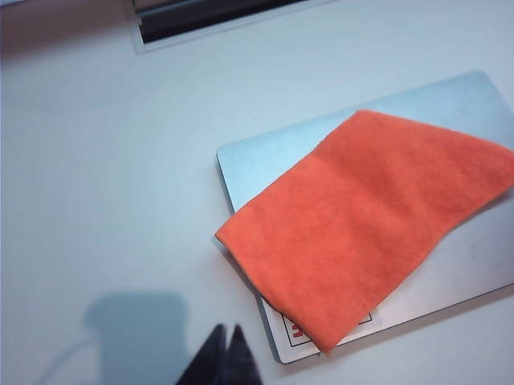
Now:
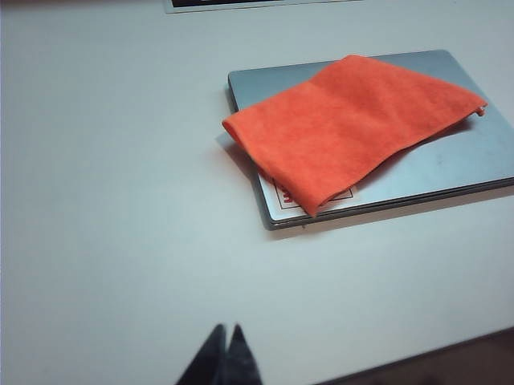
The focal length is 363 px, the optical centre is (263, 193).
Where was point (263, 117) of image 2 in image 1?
[261, 219]
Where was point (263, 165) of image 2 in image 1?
[266, 294]
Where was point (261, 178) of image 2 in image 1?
[265, 304]
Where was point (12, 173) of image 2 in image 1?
[3, 314]
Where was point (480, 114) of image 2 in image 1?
out of view
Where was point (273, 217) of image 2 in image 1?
[283, 359]
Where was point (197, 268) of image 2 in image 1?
out of view
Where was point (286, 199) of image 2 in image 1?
[295, 332]
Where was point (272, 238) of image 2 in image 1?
[285, 373]
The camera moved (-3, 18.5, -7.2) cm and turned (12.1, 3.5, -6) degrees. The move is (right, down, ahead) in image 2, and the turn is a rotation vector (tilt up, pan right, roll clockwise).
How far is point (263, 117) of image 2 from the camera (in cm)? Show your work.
In image 1: (261, 219)
Lens distortion: small
Without the rotation = (261, 219) rotated by (-12.1, -3.5, 6) degrees = (231, 297)
Shift in y = 297 - 117 = 180 px
Pixels from centre = 297 - 193 = 104 px
Depth = (focal length · move down - pixels from centre · move ahead) / shift = (363 · 18.5 - 104 · (-7.2)) / 180 = (6715.5 - (-748.8)) / 180 = 7464.3 / 180 = 41.5 cm
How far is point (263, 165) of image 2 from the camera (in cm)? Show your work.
In image 1: (266, 294)
Lens distortion: small
Without the rotation = (266, 294) rotated by (-12.1, -3.5, 6) degrees = (227, 382)
Shift in y = 382 - 165 = 217 px
Pixels from centre = 382 - 193 = 189 px
Depth = (focal length · move down - pixels from centre · move ahead) / shift = (363 · 18.5 - 189 · (-7.2)) / 217 = (6715.5 - (-1360.8)) / 217 = 8076.3 / 217 = 37.2 cm
